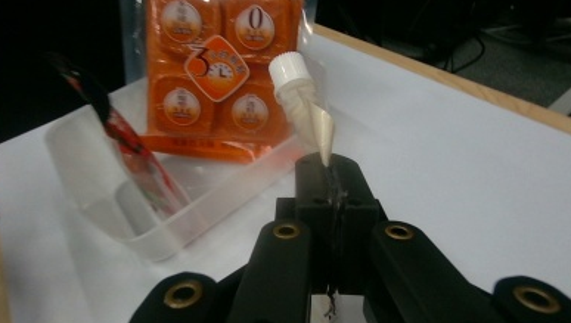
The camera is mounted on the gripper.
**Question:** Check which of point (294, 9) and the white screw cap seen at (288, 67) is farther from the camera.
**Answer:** Point (294, 9).

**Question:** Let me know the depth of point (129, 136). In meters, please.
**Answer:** 0.222 m.

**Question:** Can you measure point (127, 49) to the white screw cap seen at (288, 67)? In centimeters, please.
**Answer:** 26.3 cm.

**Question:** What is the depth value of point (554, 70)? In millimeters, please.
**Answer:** 1394 mm.

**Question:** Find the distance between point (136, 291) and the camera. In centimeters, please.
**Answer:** 26.5 cm.

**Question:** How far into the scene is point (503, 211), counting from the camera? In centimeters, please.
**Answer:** 27.1 cm.

